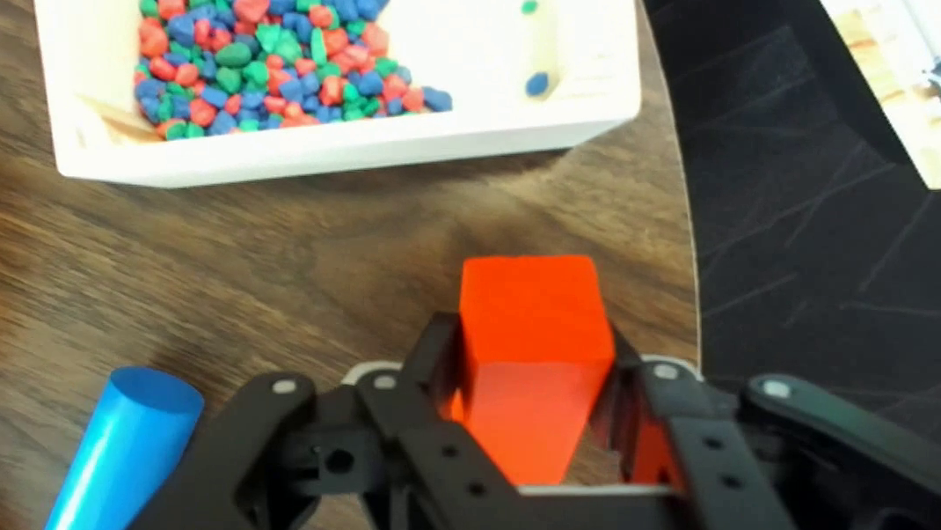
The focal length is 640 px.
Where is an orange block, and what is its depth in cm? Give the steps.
Pixel: (536, 313)
Endpoints: (462, 359), (607, 376)
Apparent span = sqrt((607 - 462)^2 + (376 - 359)^2) = 146 px
Real span ≈ 3.1 cm
Distance from the camera = focal length * real span / apparent span = 640 * 3.1 / 146 = 13.6 cm
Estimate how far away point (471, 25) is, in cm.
20.0
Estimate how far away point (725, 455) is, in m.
0.10
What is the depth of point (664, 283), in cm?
20.4
